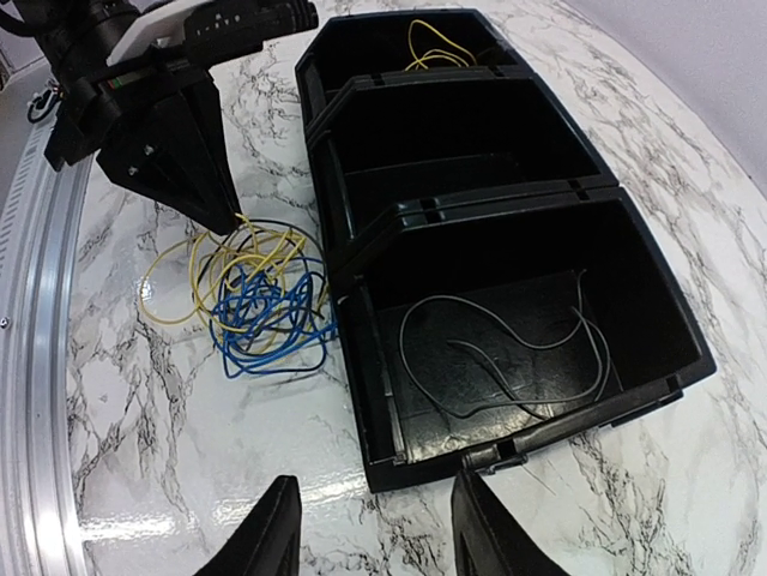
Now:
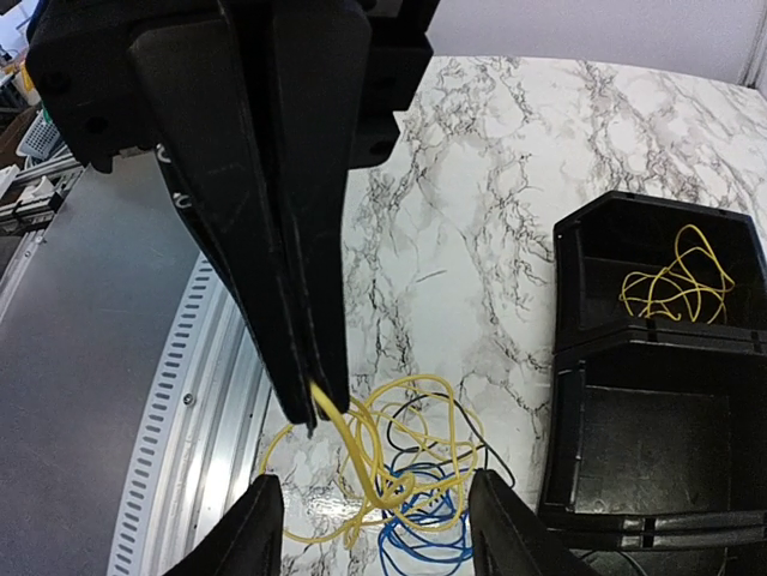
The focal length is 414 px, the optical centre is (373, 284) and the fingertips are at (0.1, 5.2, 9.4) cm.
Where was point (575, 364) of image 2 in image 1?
[322, 135]
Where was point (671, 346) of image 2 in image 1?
[399, 85]
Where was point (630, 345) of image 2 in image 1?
[358, 93]
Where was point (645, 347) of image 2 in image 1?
[372, 92]
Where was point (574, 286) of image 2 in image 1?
[313, 92]
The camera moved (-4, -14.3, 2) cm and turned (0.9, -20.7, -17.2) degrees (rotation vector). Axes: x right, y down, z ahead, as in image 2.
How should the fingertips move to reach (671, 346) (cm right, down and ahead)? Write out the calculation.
In image 1: (399, 85)
Lens distortion: too large to triangulate
Estimated depth ≈ 20.9 cm
Right of the camera ≈ 18.5 cm
Down from the camera ≈ 3.8 cm
From the fingertips = (right, down, depth) - fingertips = (18.5, 3.8, 20.9) - (0.1, 5.2, 9.4) = (18.4, -1.4, 11.5) cm
If I closed now, would that point be between the fingertips? no
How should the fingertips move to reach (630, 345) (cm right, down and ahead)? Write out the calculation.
In image 1: (358, 93)
Lens distortion: too large to triangulate
Estimated depth ≈ 21.9 cm
Right of the camera ≈ 15.8 cm
Down from the camera ≈ 3.7 cm
From the fingertips = (right, down, depth) - fingertips = (15.8, 3.7, 21.9) - (0.1, 5.2, 9.4) = (15.7, -1.5, 12.5) cm
If I closed now, would that point be between the fingertips? no
